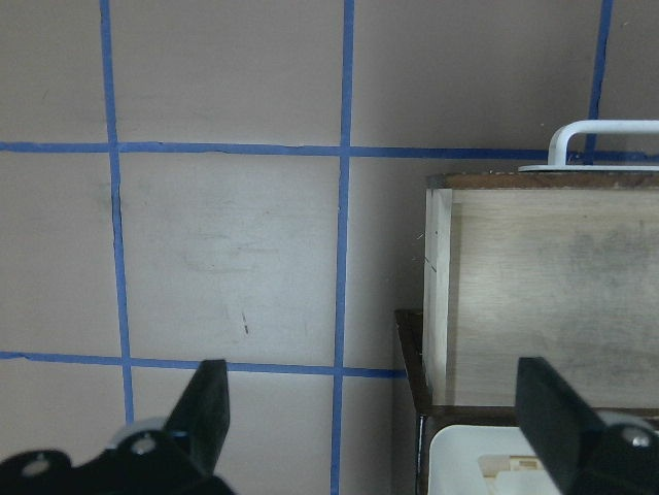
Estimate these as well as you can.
Query: What's the camera's distance to the spot at (541, 107)?
Result: 46.5 centimeters
Query: Could you check if the spot at (269, 260) is closer to the camera than 36 centimeters? Answer yes or no.
Result: no
Query: For this image, determine the depth of the spot at (61, 287).
Result: 52.5 centimeters
